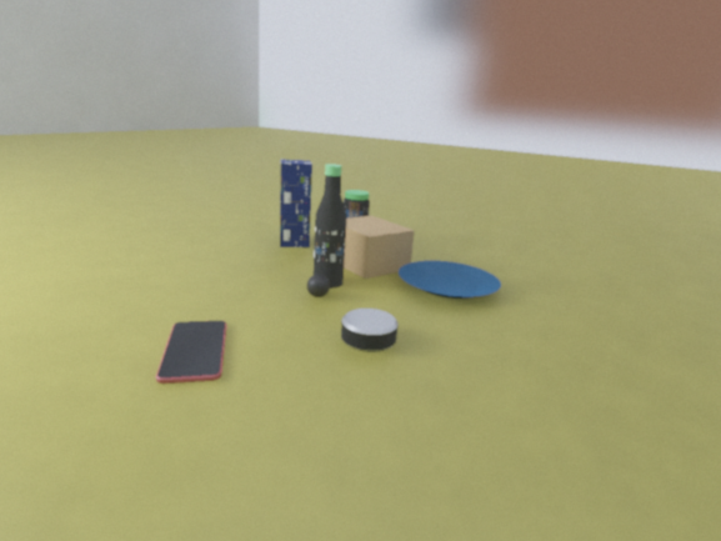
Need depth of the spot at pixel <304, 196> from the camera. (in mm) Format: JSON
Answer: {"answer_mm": 1108}
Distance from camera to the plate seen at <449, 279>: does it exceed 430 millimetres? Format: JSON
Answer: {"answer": true}
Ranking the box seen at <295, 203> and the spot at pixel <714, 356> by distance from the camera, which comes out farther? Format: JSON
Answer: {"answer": "box seen at <295, 203>"}
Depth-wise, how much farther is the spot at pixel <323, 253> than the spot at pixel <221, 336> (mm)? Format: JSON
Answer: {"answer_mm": 204}
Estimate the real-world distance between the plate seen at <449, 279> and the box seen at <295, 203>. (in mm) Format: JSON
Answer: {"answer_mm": 401}
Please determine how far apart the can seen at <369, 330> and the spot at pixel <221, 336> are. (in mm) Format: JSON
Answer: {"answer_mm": 214}
